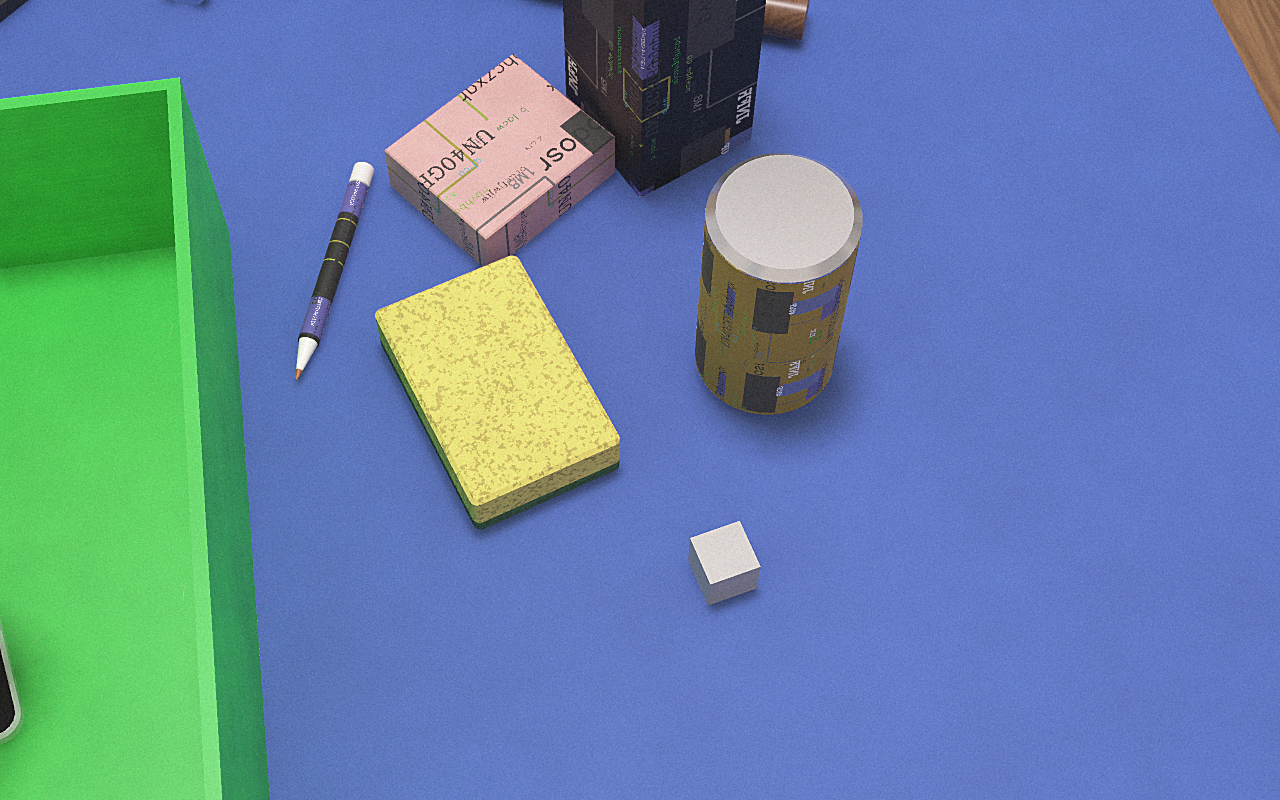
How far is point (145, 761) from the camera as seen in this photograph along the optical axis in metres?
0.777

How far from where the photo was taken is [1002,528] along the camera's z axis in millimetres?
838

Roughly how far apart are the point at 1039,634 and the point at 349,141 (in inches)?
16.44

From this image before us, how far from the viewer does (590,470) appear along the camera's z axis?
836 millimetres

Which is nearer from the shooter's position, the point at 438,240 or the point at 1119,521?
the point at 1119,521

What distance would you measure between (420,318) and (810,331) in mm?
184

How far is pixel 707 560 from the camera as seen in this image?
2.632ft

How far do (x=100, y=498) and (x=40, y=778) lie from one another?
13.0 centimetres

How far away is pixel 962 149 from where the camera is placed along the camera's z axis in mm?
940

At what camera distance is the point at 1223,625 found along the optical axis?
816 mm

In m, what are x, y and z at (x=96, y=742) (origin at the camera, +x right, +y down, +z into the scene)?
(-0.229, 0.144, 0.780)

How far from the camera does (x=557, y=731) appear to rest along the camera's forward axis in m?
0.788

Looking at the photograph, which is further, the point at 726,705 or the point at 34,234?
the point at 34,234

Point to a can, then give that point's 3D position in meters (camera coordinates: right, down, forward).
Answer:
[775,281], at (0.056, -0.049, 0.760)

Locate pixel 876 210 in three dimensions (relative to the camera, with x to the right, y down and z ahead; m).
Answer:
(0.118, -0.094, 0.921)

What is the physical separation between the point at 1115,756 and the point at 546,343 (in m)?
0.309

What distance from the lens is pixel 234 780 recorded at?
0.684m

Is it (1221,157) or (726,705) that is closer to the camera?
(726,705)

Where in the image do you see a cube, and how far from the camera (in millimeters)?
(723, 563), 802 millimeters
